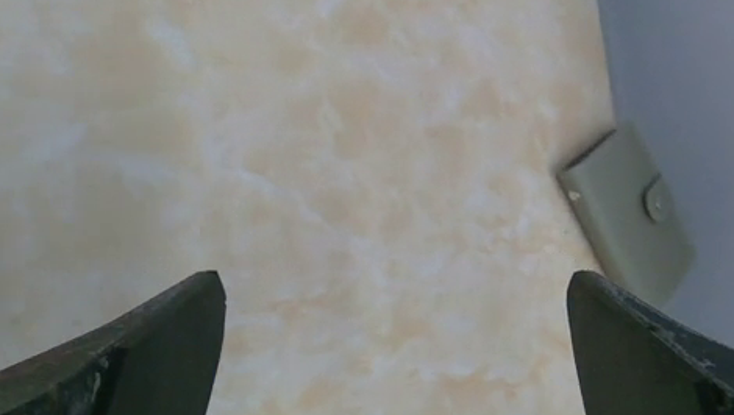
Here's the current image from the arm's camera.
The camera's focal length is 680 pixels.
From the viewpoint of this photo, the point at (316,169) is 0.32 m away.
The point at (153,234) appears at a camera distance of 0.27 m.
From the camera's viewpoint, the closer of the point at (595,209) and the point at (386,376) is the point at (386,376).
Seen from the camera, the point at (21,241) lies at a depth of 0.25 m.
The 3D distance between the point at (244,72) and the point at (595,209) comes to 0.22 m.
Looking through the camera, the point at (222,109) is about 0.30 m away.
